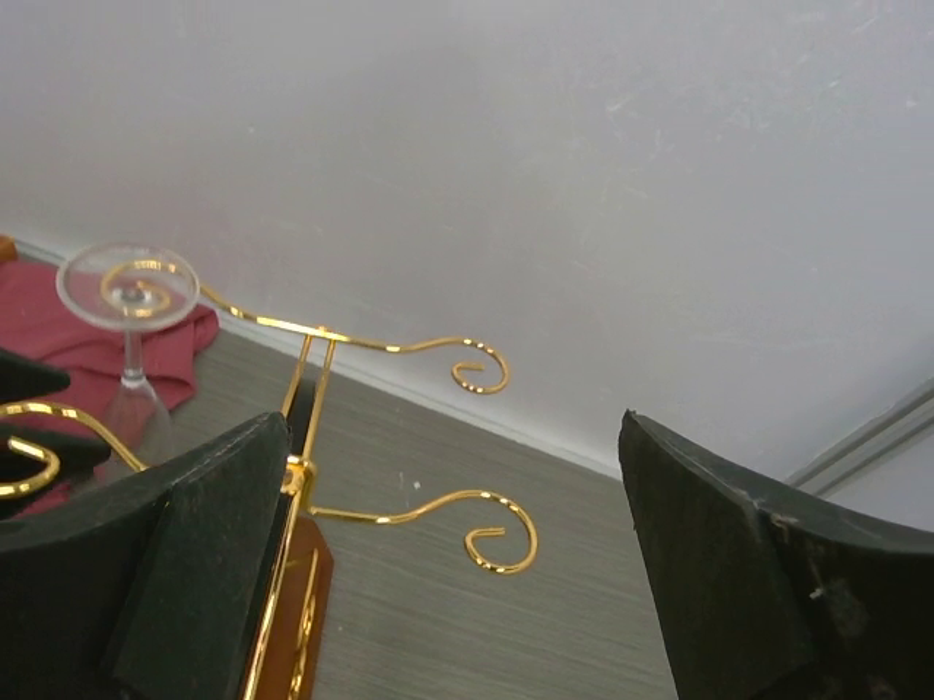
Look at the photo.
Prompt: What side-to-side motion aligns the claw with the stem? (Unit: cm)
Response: Left 20.5 cm

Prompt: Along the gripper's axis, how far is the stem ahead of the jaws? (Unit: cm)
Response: 14.2 cm

